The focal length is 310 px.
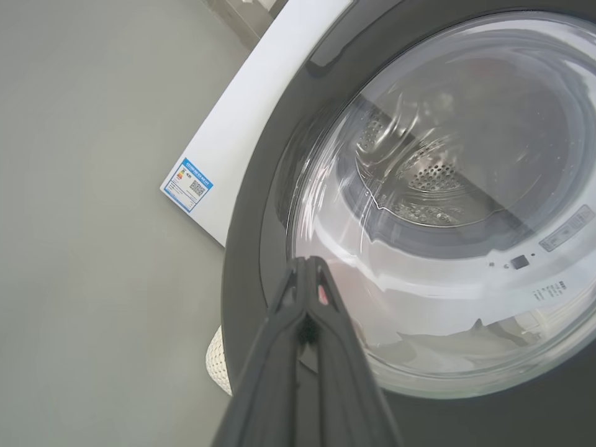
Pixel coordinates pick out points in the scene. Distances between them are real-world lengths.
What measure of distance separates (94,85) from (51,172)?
0.876ft

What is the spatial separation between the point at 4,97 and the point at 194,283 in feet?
1.631

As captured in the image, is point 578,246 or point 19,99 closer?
point 578,246

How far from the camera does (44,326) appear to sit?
17.20 inches

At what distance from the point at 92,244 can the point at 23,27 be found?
1.763ft

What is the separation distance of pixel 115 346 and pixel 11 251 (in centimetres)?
21.1

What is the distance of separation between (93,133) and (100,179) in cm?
11.5

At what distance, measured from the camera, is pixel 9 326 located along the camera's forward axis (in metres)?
0.412

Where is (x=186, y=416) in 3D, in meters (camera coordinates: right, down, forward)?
(-0.182, 0.315, 0.500)

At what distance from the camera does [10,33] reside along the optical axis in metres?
0.606

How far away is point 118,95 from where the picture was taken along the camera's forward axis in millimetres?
716

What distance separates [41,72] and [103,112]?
0.448 feet

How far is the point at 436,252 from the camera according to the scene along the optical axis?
1.502 feet

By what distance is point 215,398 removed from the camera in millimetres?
538

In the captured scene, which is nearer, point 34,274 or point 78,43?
point 34,274

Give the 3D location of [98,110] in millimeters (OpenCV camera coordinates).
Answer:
(-441, -249, 665)

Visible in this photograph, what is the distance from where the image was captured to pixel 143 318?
528 millimetres

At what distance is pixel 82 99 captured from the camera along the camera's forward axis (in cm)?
65.2

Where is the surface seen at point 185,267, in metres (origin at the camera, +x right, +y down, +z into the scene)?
(-0.226, 0.089, 0.622)

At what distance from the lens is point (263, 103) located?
45.3cm

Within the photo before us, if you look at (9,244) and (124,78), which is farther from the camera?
(124,78)
